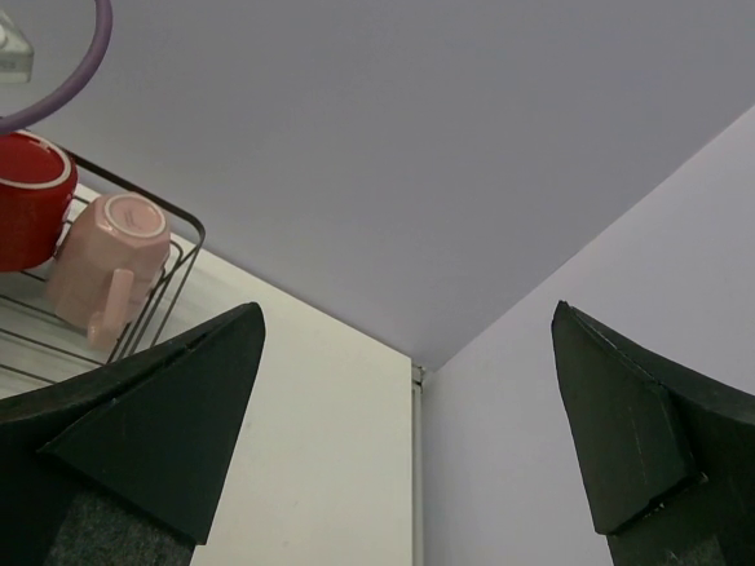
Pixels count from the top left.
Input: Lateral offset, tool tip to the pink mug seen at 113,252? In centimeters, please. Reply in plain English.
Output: For the pink mug seen at 113,252: 25.3 cm left.
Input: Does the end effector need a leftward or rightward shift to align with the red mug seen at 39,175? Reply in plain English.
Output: For the red mug seen at 39,175, it's left.
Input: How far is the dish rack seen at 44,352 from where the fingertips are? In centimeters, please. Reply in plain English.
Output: Roughly 44.4 cm.
